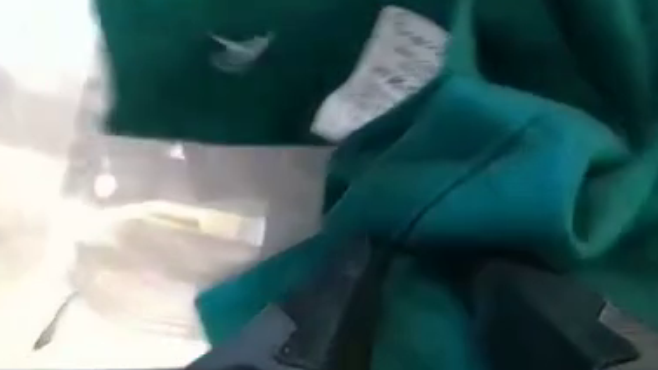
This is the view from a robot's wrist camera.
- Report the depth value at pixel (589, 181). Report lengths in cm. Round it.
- Roughly 10 centimeters from the viewpoint.
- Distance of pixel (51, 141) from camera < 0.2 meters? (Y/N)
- Y
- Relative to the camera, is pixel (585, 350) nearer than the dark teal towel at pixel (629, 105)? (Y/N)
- Y
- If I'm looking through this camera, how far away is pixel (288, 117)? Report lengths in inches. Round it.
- The camera is 5 inches from pixel (288, 117).
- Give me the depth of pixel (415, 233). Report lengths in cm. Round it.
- 10 centimeters from the camera.
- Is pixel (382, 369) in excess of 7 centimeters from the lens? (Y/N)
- Y
